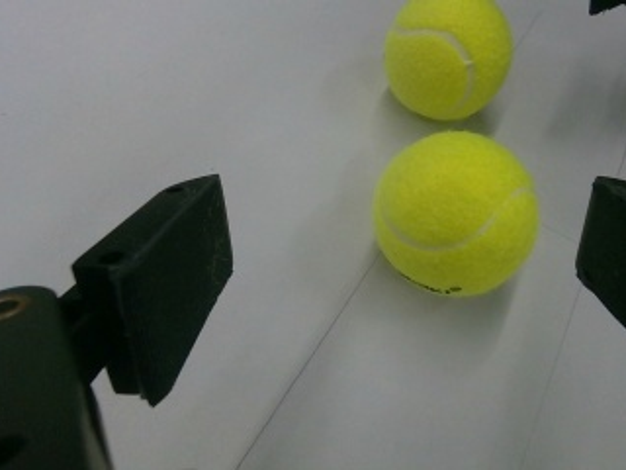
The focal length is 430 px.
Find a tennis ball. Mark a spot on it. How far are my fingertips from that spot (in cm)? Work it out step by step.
Where the fingertips would meet: pixel (395, 216), depth: about 10.8 cm
Tennis ball: pixel (454, 206), depth: about 14.6 cm
Ahead = object depth - fingertip depth = 14.6 - 10.8 = 3.8 cm
Right of the fingertips: about 2.2 cm
Down from the fingertips: about -0.5 cm
Straight-line distance = sqrt(ahead^2 + right^2 + down^2) = sqrt(3.8^2 + 2.2^2 + (-0.5)^2) = 4.4 cm
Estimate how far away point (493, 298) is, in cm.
19.9
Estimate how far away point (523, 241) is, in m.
0.155
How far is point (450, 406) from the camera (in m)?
0.172
